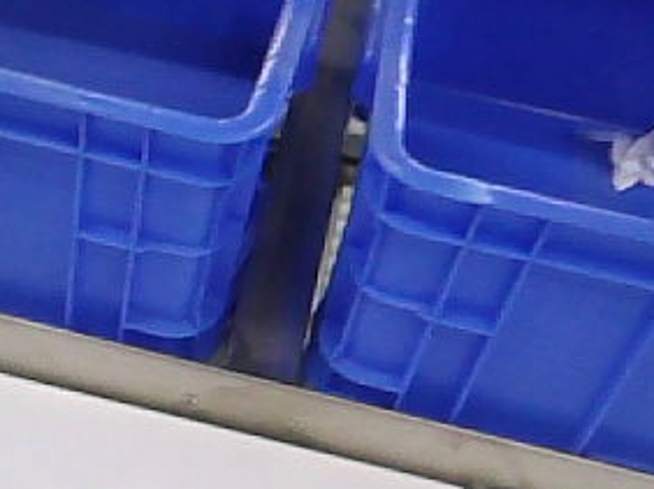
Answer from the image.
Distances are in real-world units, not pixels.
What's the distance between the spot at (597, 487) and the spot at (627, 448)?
2.4 cm
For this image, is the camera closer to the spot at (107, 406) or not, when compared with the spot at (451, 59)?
yep
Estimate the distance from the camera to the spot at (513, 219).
48.7 cm
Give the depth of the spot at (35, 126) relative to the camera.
48.7 cm
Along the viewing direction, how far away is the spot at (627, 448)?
58.2 cm
